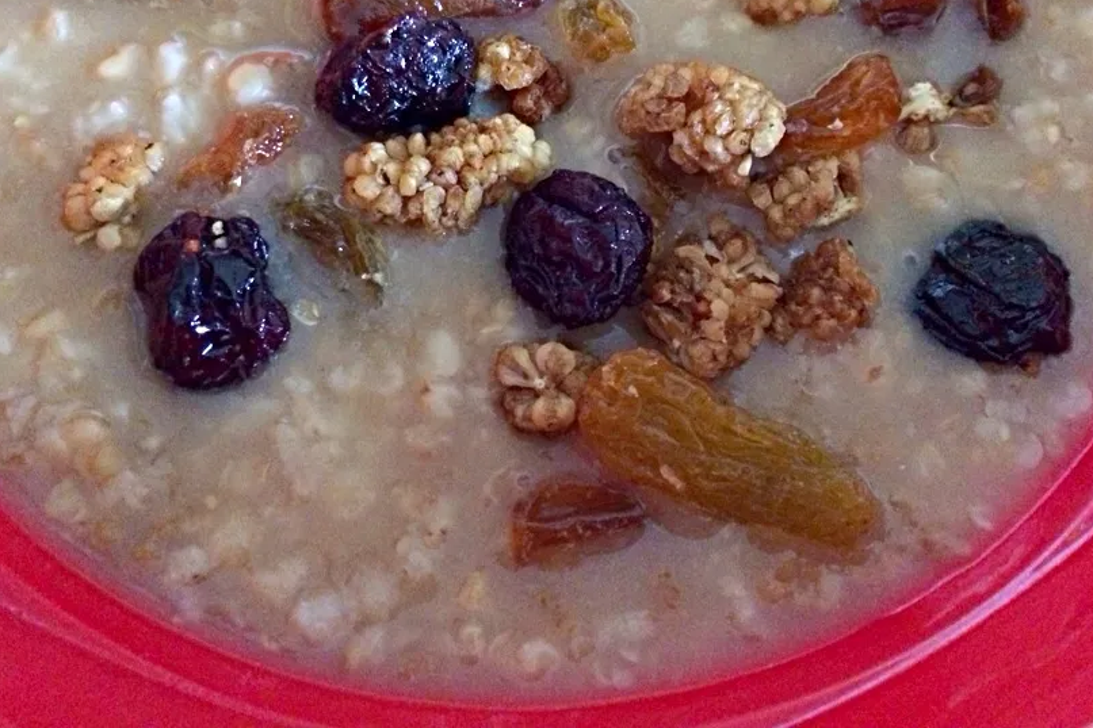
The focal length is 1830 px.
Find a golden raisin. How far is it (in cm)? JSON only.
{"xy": [718, 452], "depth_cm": 14.8}
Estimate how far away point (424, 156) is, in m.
0.158
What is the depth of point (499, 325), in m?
0.158
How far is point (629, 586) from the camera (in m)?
0.151
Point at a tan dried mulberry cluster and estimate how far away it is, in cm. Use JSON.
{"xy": [444, 173], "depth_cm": 15.6}
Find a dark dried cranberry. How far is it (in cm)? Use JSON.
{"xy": [209, 302], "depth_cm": 15.0}
